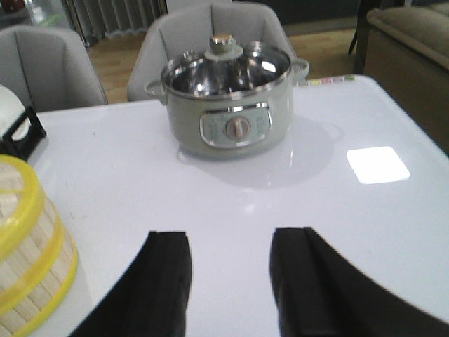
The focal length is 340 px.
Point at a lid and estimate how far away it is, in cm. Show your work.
Position in the image: (229, 70)
Endpoints: (163, 69), (290, 63)
Size in the image = √((290 - 163)² + (69 - 63)²) = 127 px
True size ≈ 23.4 cm
Depth = focal length × true size / size in the image = 340 × 23.4 / 127 = 62.6 cm
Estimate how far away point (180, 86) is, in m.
0.603
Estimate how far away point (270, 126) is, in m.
0.591
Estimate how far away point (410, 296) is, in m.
0.407
